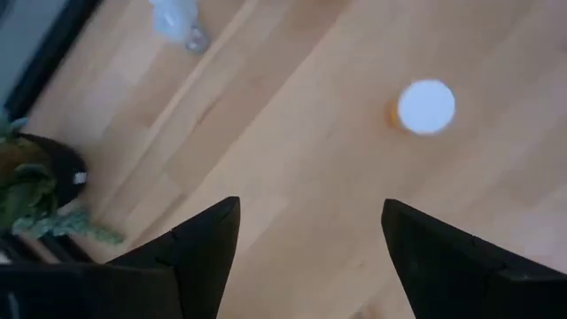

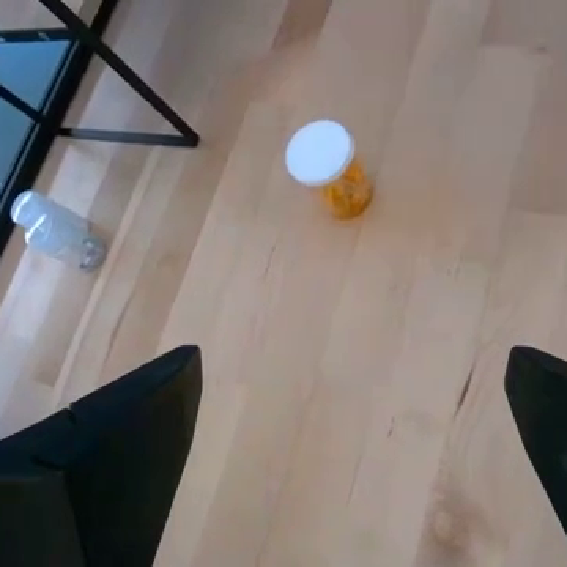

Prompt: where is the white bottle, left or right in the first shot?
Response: left

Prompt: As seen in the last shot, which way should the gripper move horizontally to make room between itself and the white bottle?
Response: right

